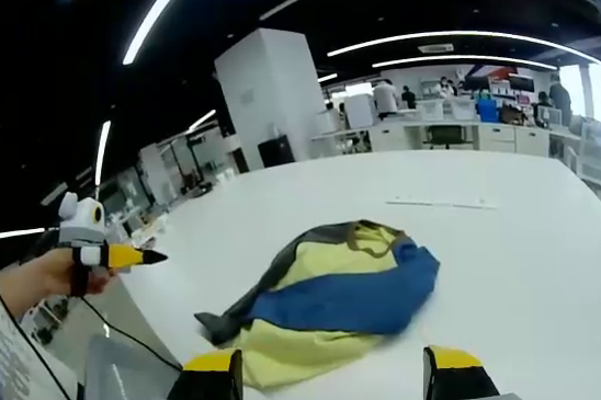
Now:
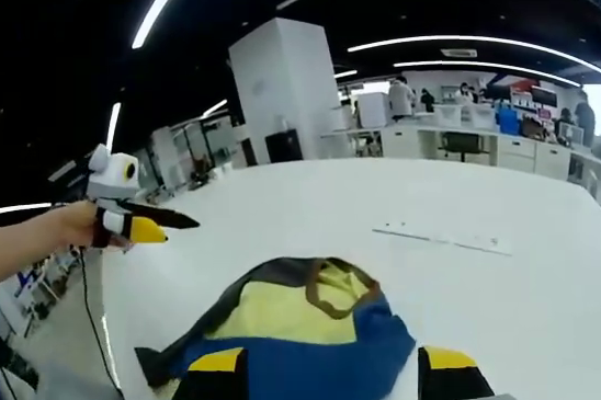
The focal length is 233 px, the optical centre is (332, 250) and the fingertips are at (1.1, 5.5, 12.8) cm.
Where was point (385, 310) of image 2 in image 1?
[412, 245]
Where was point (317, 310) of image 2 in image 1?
[361, 253]
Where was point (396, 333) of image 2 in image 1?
[424, 257]
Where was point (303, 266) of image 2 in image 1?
[341, 229]
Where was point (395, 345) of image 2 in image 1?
[425, 264]
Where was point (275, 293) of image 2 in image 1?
[324, 247]
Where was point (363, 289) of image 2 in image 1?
[392, 237]
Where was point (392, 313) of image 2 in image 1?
[417, 246]
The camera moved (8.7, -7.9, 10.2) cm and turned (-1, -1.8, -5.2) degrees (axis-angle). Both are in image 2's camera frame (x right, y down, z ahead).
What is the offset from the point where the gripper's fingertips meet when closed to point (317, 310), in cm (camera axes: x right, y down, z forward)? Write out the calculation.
Same point in image 1: (361, 253)
Lens distortion: small
Without the rotation = (361, 253) rotated by (1, 1.8, 5.2) degrees = (368, 252)
Parallax in y = 252 - 310 = -58 px
Pixels from centre = 252 - 250 = 2 px
Depth = (focal length * move down - pixels from centre * move ahead) / parallax = (233 * (-7.9) - 2 * 10.2) / (-58) = (-1840.7 - 20.4) / (-58) = -1861.1 / (-58) = 32.1 cm
Right of the camera ~ -2.1 cm
Down from the camera ~ 8.5 cm
From the fingertips = (right, down, depth) - fingertips = (-2.1, 8.5, 32.1) - (1.1, 5.5, 12.8) = (-3.2, 3.0, 19.3) cm
Between the fingers? no
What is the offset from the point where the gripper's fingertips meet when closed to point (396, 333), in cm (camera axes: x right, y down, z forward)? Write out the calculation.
Same point in image 1: (424, 257)
Lens distortion: too large to triangulate
Depth ~ 25.6 cm
Right of the camera ~ 7.6 cm
Down from the camera ~ 9.9 cm
From the fingertips = (right, down, depth) - fingertips = (7.6, 9.9, 25.6) - (1.1, 5.5, 12.8) = (6.5, 4.4, 12.8) cm
Between the fingers? no
